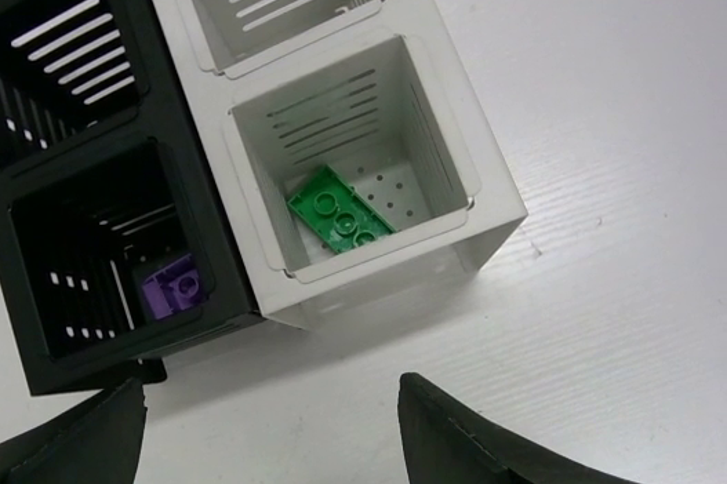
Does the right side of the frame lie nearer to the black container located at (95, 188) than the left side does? no
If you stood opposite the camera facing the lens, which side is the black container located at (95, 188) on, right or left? right
